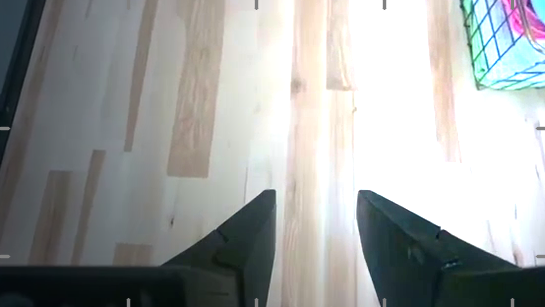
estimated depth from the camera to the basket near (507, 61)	32.0 cm
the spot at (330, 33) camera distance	40.4 cm
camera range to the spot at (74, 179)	36.2 cm
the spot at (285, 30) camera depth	40.5 cm
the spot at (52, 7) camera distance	41.5 cm
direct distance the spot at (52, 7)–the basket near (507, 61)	54.3 cm
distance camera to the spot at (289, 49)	39.8 cm
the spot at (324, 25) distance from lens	40.7 cm
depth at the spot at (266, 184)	35.9 cm
